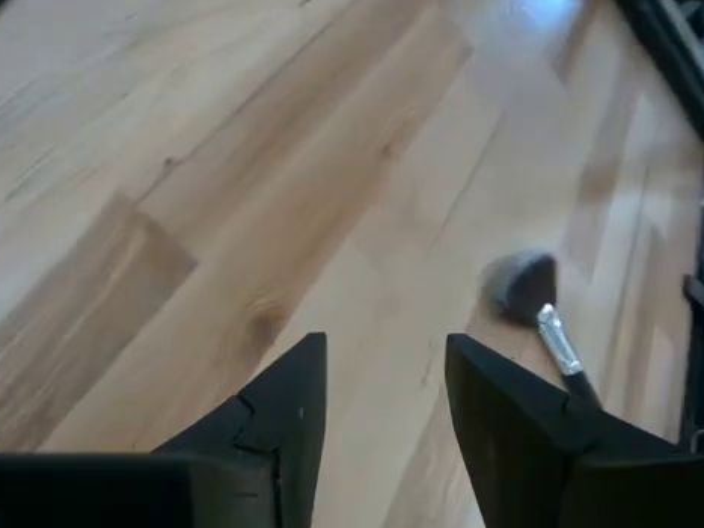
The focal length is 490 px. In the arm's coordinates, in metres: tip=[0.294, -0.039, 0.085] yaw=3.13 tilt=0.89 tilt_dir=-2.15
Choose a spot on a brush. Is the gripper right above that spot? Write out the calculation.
Brush: at (520, 288)
Where the gripper would land: (226, 402)
Gap right in the picture: about 0.189 m
Gap up in the picture: about 0.082 m
Picture right, in the arm's axes = (cos(yaw), sin(yaw)) = (cos(3.13), sin(3.13)) = (-1.000, 0.012)
Picture up, in the arm's axes = (-sin(yaw), cos(yaw)) = (-0.012, -1.000)
Move = gap right * picture right + gap up * picture up = 0.189 * (-1.000, 0.012) + 0.082 * (-0.012, -1.000) = (-0.190, -0.080) m
Goal = tip + move = (0.294, -0.039) + (-0.190, -0.080) = (0.104, -0.119) m
Distance to move = sqrt((-0.190)^2 + (-0.080)^2) = 0.206 m
Lined up (within 0.02 m)? 0.206 >= 0.02, so no
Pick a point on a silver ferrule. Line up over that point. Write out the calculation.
Silver ferrule: at (555, 337)
Where the gripper would land: (226, 402)
Gap right in the picture: about 0.221 m
Gap up in the picture: about 0.056 m
Picture right, in the arm's axes = (cos(yaw), sin(yaw)) = (cos(3.13), sin(3.13)) = (-1.000, 0.012)
Picture up, in the arm's axes = (-sin(yaw), cos(yaw)) = (-0.012, -1.000)
Move = gap right * picture right + gap up * picture up = 0.221 * (-1.000, 0.012) + 0.056 * (-0.012, -1.000) = (-0.222, -0.053) m
Goal = tip + move = (0.294, -0.039) + (-0.222, -0.053) = (0.072, -0.092) m
Distance to move = sqrt((-0.222)^2 + (-0.053)^2) = 0.228 m
Lined up before moving (within 0.02 m)? 0.228 >= 0.02, so no
